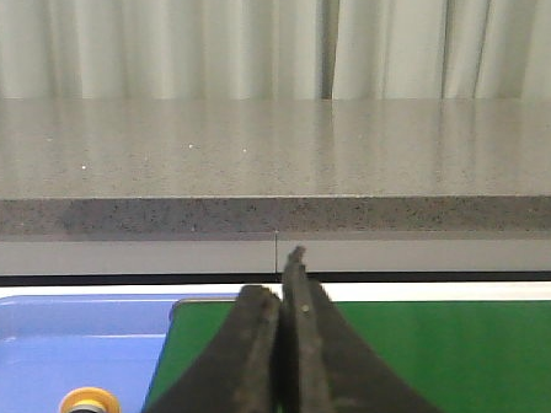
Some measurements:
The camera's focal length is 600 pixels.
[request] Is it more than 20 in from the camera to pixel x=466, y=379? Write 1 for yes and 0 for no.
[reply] 0
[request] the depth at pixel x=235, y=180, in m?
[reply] around 0.632 m
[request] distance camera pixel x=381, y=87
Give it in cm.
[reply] around 112.7 cm
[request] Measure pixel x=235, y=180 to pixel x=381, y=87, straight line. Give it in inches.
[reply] around 23.0 in
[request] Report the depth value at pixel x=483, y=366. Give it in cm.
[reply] around 36.2 cm
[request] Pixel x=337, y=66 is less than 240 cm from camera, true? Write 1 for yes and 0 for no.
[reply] 1
